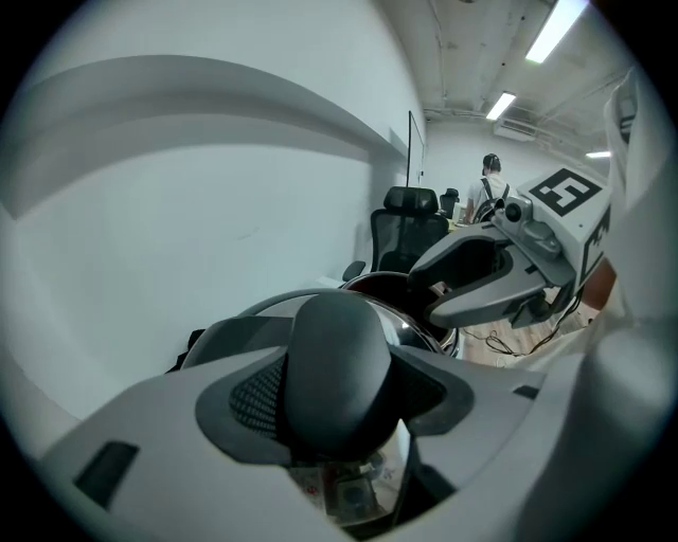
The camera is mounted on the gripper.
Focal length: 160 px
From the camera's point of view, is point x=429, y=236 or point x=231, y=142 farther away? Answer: point x=429, y=236
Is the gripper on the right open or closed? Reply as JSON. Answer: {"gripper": "open"}
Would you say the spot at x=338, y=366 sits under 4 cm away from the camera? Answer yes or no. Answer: no
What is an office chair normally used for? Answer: It is normally used for sitting at a desk while working.
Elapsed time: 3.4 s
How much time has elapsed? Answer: The elapsed time is 3.4 seconds.
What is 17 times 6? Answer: It's 102
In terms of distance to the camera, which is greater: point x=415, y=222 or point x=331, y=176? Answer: point x=415, y=222
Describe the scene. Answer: A wide fisheye view shows a white-walled room with grey gripper parts in the foreground and another gripper on the right. Behind them are a black mesh office chair and a person standing further back. Bright strip lights hang from the ceiling.
